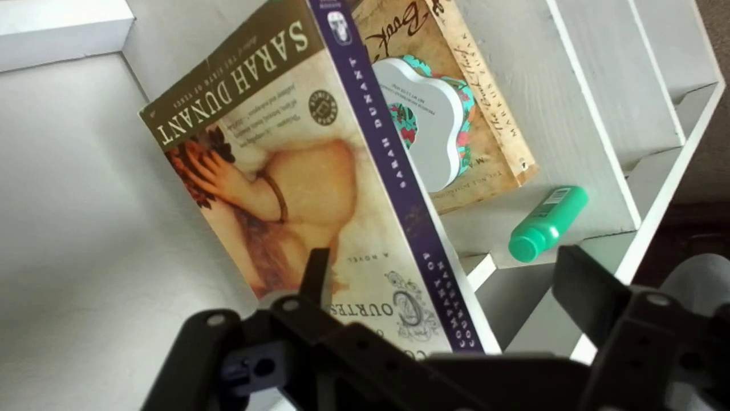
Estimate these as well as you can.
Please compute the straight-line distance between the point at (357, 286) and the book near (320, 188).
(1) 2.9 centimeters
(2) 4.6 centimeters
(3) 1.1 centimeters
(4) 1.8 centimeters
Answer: (2)
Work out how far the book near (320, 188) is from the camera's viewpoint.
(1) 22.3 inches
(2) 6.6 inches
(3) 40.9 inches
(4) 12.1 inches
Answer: (2)
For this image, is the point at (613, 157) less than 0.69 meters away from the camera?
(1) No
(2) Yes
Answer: (2)
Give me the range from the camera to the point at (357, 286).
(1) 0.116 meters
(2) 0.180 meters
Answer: (2)
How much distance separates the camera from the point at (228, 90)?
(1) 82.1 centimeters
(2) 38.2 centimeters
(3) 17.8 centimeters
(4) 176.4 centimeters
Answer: (3)
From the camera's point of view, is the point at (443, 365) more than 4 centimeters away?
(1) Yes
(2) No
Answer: (1)
